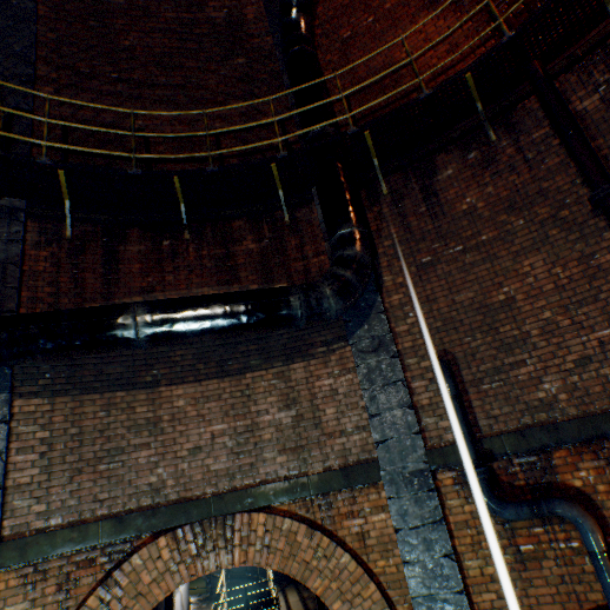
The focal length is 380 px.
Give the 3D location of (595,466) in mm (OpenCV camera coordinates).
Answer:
(3566, 1998, 4410)

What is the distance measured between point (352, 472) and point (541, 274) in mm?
3901

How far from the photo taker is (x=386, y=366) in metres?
5.64

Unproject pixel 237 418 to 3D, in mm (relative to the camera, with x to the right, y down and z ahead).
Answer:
(-1040, 1778, 5765)

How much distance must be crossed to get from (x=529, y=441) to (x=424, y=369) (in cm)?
164

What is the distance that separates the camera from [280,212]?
7321mm

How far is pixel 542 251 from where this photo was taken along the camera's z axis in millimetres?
5362

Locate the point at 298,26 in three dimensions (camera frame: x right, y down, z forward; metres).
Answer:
(-0.10, -5.09, 7.27)

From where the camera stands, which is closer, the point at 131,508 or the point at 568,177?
the point at 131,508

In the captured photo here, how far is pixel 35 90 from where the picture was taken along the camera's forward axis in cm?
707

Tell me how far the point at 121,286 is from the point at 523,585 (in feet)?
23.4

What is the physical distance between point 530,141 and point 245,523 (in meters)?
7.00

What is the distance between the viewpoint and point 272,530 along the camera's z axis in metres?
5.03

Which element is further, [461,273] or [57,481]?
[461,273]

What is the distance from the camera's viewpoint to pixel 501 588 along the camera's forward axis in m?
4.45

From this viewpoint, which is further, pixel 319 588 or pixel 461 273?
pixel 461 273

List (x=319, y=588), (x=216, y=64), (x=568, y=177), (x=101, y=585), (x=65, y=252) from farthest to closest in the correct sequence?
(x=216, y=64)
(x=65, y=252)
(x=568, y=177)
(x=319, y=588)
(x=101, y=585)

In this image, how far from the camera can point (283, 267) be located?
6842mm

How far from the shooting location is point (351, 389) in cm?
584

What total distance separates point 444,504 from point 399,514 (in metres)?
0.64

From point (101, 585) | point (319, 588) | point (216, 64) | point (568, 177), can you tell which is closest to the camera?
point (101, 585)

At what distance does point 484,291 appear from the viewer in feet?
18.5

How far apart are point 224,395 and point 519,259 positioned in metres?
4.92
